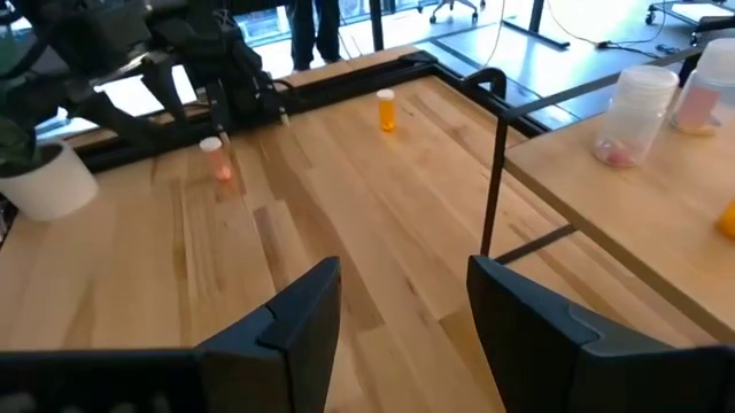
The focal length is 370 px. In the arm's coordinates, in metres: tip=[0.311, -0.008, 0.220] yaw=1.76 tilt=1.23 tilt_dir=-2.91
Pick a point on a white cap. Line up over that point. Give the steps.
White cap: at (716, 67)
Going straight down, the gripper lands: below the image
Error right in the image: about 0.219 m
Error up in the image: about 0.185 m
Image right, in the arm's axes = (cos(yaw), sin(yaw)) = (cos(1.76), sin(1.76)) = (-0.188, 0.982)
Image up, in the arm's axes = (-sin(yaw), cos(yaw)) = (-0.982, -0.188)
Move = error right * image right + error up * image up = 0.219 * (-0.188, 0.982) + 0.185 * (-0.982, -0.188) = (-0.223, 0.180) m
Target = tip + move = (0.311, -0.008) + (-0.223, 0.180) = (0.088, 0.172) m
Distance to move = sqrt((-0.223)^2 + 0.180^2) = 0.287 m
Lined up already (within 0.02 m)? 0.287 >= 0.02, so no
